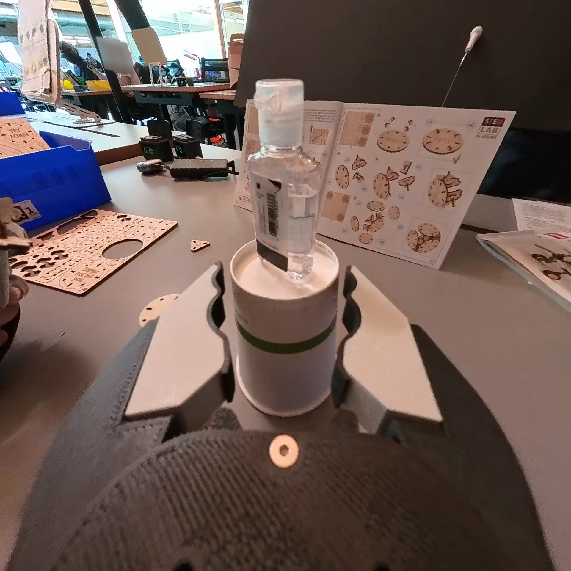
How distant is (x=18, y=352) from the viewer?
8.78 inches

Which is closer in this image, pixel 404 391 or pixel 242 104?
pixel 404 391

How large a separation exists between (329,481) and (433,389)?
0.040 metres

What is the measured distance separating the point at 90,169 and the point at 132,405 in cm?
52.9

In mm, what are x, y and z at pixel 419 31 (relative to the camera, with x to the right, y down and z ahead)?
(151, -287, 271)

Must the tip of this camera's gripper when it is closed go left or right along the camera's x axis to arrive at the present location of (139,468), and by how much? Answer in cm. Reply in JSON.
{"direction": "left", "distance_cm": 2.9}

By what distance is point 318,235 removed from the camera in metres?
0.372

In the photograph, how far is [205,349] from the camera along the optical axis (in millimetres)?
77

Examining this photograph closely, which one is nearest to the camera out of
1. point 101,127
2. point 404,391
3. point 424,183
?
point 404,391

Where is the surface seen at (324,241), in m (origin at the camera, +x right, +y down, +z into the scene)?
(0.059, -0.066, 0.359)

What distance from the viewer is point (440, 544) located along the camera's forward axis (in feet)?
0.127

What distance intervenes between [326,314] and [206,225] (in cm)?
33.2

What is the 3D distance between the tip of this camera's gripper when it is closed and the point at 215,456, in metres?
0.116

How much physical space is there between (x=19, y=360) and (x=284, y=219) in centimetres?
28.1

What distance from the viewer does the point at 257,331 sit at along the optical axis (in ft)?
0.431

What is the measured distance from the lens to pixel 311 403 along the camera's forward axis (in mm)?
174

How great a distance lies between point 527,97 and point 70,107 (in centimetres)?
140.6

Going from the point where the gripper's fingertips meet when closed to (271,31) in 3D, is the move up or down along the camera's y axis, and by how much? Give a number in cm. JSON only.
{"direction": "up", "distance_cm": 37.0}

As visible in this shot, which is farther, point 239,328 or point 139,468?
point 239,328

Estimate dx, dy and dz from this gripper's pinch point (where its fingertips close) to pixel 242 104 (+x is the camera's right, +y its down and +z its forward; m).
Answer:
(-0.074, -0.296, 0.259)

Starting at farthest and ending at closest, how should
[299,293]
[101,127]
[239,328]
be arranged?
[101,127] → [239,328] → [299,293]

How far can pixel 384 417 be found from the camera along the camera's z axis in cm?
6.2

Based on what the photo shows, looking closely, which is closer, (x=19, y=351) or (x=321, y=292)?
(x=321, y=292)

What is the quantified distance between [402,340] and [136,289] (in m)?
0.297

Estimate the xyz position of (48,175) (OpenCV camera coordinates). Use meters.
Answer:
(-0.377, -0.175, 0.382)

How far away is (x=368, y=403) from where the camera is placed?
0.066 metres

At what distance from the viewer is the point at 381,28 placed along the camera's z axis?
0.289 metres
